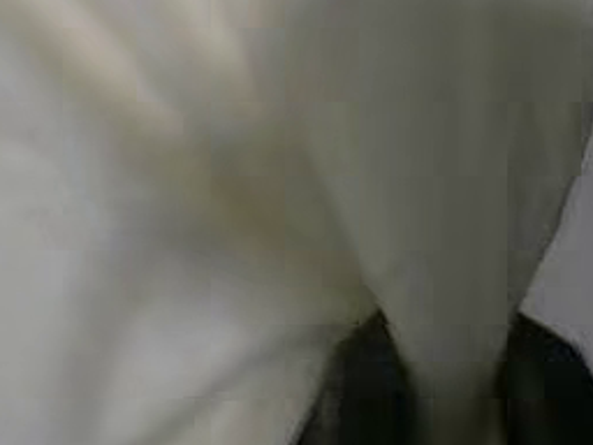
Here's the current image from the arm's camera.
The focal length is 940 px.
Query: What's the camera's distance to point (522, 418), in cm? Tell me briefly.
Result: Close to 8.3 cm.
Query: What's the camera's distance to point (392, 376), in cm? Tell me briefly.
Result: Close to 8.3 cm.
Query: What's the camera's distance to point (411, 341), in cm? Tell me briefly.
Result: Close to 8.7 cm.
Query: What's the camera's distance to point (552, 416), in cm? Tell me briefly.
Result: Close to 8.1 cm.
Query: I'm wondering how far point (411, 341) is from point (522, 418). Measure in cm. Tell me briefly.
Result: Best guess: 1.2 cm.
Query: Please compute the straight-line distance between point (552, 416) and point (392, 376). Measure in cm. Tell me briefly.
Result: About 1.4 cm, straight-line.
